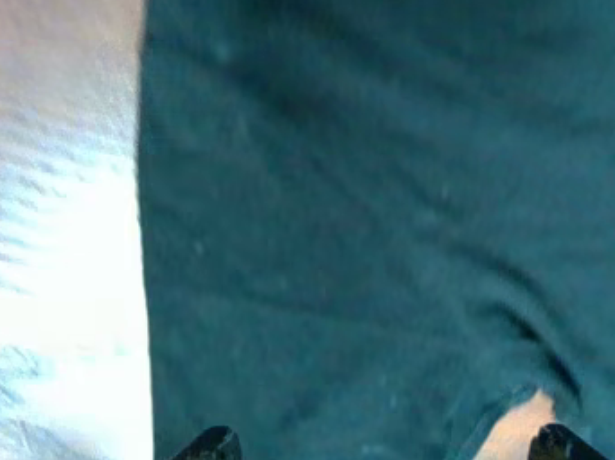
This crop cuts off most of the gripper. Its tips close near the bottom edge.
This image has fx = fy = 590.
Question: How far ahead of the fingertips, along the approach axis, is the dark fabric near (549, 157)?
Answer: The gripper's remaining advance to be level with the dark fabric near (549, 157) is 144 mm.

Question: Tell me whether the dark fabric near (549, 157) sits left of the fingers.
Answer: no

